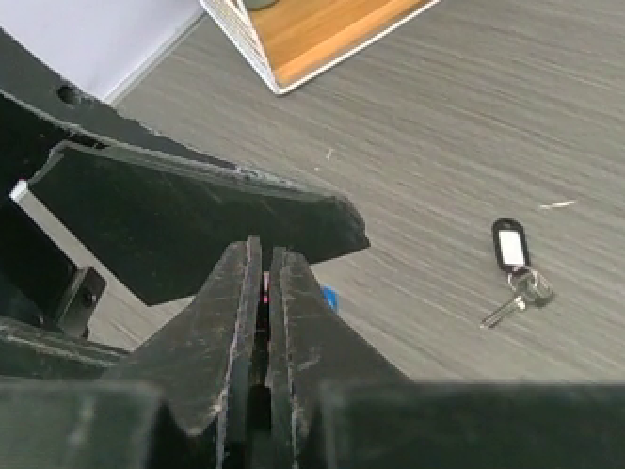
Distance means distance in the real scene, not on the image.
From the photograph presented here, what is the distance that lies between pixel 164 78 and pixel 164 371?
2.214ft

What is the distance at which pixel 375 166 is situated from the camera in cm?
59.1

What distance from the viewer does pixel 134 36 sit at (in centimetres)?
79.4

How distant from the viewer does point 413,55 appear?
25.47 inches

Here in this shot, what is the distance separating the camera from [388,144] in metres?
0.600

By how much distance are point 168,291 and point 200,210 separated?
0.119ft

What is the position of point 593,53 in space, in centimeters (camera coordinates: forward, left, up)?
(59.5, -22.7, 14.6)

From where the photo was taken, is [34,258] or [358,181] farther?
[358,181]

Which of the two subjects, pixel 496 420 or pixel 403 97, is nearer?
pixel 496 420

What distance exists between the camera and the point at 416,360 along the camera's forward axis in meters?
0.491

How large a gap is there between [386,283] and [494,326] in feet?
0.263

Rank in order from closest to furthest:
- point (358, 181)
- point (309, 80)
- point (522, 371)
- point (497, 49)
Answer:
point (522, 371) < point (358, 181) < point (497, 49) < point (309, 80)

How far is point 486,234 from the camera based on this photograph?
529mm

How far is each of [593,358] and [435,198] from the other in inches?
6.34

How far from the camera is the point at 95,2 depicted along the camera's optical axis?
0.740 metres

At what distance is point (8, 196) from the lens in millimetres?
195

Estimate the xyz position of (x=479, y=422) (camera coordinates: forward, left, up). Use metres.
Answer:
(0.035, -0.008, -0.009)

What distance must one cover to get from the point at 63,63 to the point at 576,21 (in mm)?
499

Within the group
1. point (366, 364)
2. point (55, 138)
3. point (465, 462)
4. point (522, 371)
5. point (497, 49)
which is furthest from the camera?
point (497, 49)

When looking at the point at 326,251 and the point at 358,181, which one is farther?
the point at 358,181

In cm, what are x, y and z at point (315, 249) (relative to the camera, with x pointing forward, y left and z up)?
(19.0, -0.1, -0.4)

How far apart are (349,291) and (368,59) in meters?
0.237

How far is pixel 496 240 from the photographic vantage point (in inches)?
20.34
